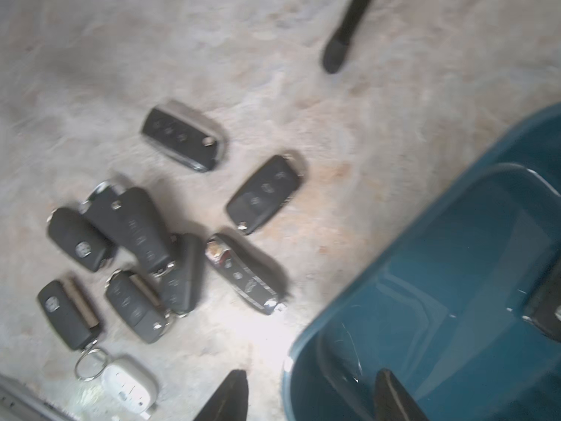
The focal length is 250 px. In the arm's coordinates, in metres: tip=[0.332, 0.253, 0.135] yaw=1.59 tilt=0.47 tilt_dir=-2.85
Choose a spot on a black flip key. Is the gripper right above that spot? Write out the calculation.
Black flip key: at (72, 317)
Going straight down, the gripper lands at: (331, 295)
Offset right in the picture ≈ -0.249 m
Offset up in the picture ≈ -0.027 m
Picture right, in the arm's axes = (cos(yaw), sin(yaw)) = (cos(1.59), sin(1.59)) = (-0.019, 1.000)
Picture up, in the arm's axes = (-sin(yaw), cos(yaw)) = (-1.000, -0.019)
Move = offset right × picture right + offset up × picture up = -0.249 × (-0.019, 1.000) + (-0.027) × (-1.000, -0.019) = (0.032, -0.248) m
New position = tip + move = (0.332, 0.253) + (0.032, -0.248) = (0.364, 0.005) m
Length of the move = √(0.032² + (-0.248)²) = 0.250 m
Lined up (within 0.02 m)? 0.250 ≥ 0.02, so no
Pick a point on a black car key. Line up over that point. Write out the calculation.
Black car key: at (271, 187)
Going straight down, the gripper lands at: (331, 295)
Offset right in the picture ≈ -0.047 m
Offset up in the picture ≈ 0.084 m
Picture right, in the arm's axes = (cos(yaw), sin(yaw)) = (cos(1.59), sin(1.59)) = (-0.019, 1.000)
Picture up, in the arm's axes = (-sin(yaw), cos(yaw)) = (-1.000, -0.019)
Move = offset right × picture right + offset up × picture up = -0.047 × (-0.019, 1.000) + 0.084 × (-1.000, -0.019) = (-0.083, -0.049) m
New position = tip + move = (0.332, 0.253) + (-0.083, -0.049) = (0.249, 0.204) m
Length of the move = √((-0.083)² + (-0.049)²) = 0.096 m
Lined up already (within 0.02 m)? 0.096 ≥ 0.02, so no
